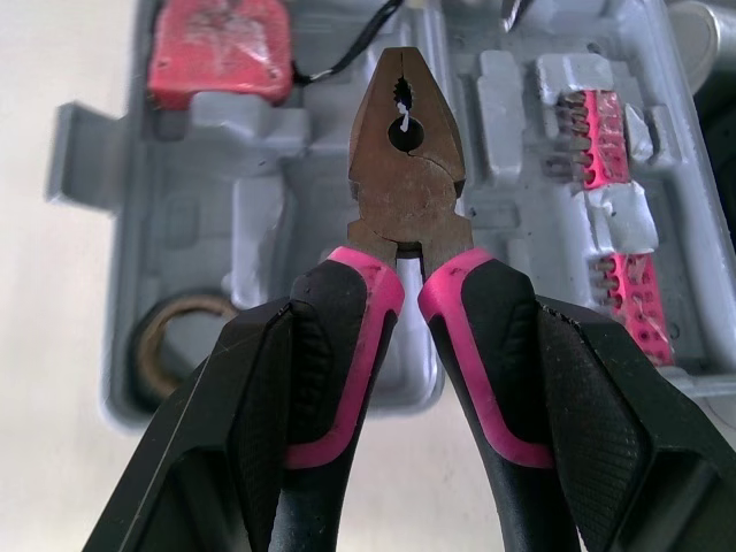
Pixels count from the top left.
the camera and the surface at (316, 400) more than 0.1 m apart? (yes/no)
no
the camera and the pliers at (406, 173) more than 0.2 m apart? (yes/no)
no
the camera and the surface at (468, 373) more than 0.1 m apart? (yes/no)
no
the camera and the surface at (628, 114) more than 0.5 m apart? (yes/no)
no
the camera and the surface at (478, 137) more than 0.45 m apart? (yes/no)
no
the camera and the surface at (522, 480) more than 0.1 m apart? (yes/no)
no
